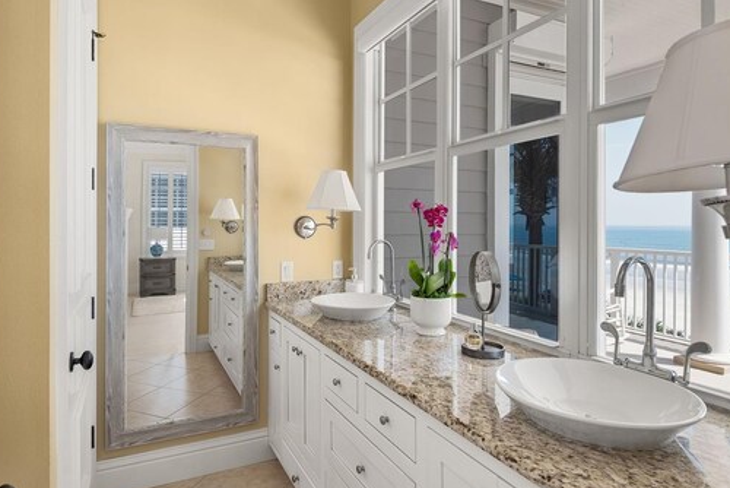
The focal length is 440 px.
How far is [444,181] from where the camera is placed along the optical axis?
2.25 meters

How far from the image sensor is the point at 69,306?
1.18m

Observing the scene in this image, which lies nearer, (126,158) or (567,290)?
(567,290)

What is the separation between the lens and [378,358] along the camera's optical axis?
5.00 feet

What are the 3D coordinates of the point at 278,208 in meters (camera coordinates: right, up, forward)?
(-0.52, 0.22, 2.61)

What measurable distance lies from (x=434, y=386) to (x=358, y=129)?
188 cm

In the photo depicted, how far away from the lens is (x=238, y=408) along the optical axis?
252 centimetres

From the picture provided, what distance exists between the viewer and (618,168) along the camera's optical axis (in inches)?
59.6

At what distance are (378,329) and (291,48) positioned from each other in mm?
1767

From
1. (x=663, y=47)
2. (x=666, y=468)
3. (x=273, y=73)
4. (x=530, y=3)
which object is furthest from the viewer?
(x=273, y=73)

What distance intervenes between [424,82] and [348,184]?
684mm

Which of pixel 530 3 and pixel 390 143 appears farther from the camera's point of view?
pixel 390 143

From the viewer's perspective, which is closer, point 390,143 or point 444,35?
point 444,35

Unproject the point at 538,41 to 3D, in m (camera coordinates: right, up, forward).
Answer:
(0.68, 0.80, 1.79)

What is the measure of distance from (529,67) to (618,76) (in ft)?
1.39

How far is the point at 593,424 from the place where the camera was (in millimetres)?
898

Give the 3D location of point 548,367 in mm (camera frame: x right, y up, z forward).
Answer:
(492, -333, 1260)

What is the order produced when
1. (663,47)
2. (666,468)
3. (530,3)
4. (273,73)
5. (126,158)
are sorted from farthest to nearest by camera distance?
(273,73)
(126,158)
(530,3)
(663,47)
(666,468)

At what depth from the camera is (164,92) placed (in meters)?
2.27

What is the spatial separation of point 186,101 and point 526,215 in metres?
1.85

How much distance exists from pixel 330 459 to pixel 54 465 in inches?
41.1

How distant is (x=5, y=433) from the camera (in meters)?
0.86

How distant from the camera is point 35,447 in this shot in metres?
0.92
